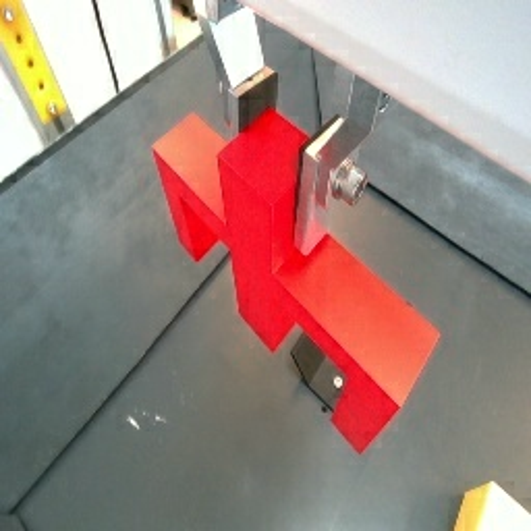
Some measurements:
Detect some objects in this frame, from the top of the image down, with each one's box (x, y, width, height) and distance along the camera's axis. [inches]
1. yellow block: [0, 0, 66, 124], 14.2 in
2. black metal bracket: [290, 334, 56, 77], 15.2 in

